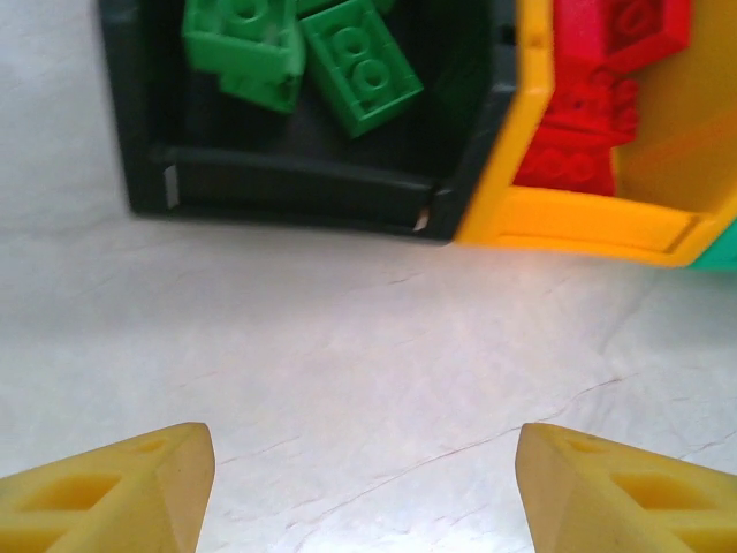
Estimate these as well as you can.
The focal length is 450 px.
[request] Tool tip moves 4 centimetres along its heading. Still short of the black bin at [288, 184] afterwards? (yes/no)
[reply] Yes.
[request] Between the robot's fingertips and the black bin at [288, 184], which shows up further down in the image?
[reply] The robot's fingertips are further down in the image.
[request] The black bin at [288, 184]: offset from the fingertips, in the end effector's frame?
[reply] It's 2.6 centimetres left, 3.3 centimetres up and 8.7 centimetres forward.
